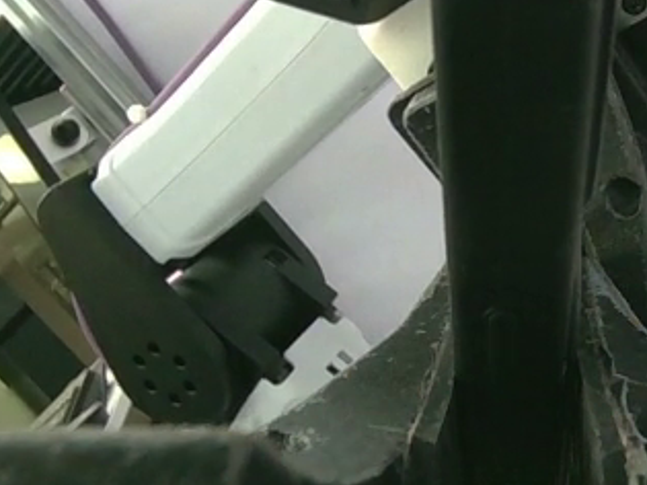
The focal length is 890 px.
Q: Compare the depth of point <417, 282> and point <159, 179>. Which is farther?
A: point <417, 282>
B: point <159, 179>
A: A: point <417, 282>
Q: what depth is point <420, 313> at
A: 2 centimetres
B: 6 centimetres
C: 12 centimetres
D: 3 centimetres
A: C: 12 centimetres
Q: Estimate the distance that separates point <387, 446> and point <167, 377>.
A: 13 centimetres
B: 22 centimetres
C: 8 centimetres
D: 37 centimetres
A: D: 37 centimetres
